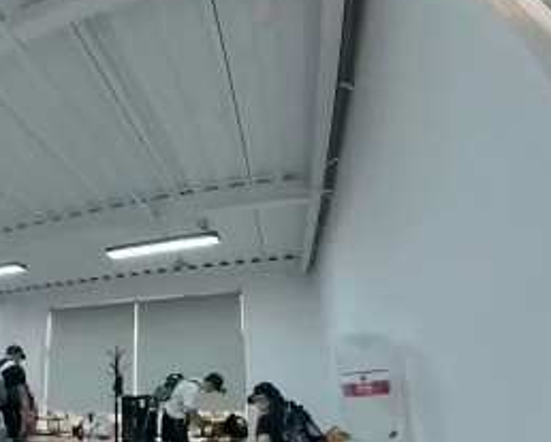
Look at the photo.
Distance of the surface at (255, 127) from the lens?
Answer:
2.49 metres
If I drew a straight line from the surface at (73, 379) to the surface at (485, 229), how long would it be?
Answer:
5.36 metres
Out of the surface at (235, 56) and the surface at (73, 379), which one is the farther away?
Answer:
The surface at (73, 379)
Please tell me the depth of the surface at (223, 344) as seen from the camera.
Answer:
4.29 metres
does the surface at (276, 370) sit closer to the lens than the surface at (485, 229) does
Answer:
No
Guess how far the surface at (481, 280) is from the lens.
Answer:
0.84 metres
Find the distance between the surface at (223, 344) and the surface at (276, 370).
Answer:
0.85 metres
